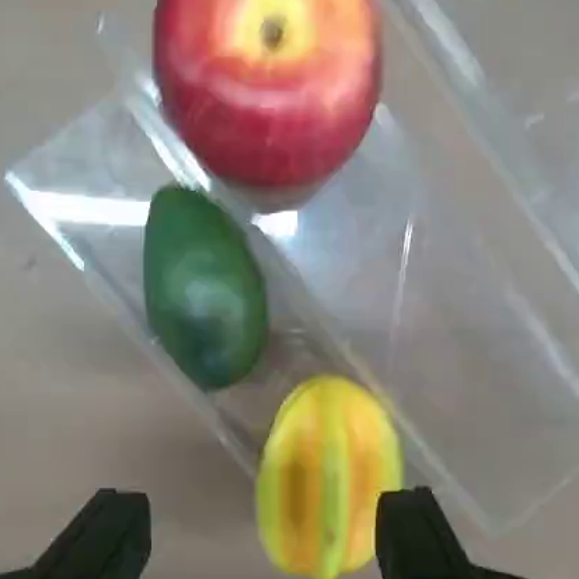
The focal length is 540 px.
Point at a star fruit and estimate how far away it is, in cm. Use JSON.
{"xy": [327, 474], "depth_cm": 24.3}
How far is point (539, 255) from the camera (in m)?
0.337
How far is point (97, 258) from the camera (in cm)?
31.1
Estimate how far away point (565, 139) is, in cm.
33.0
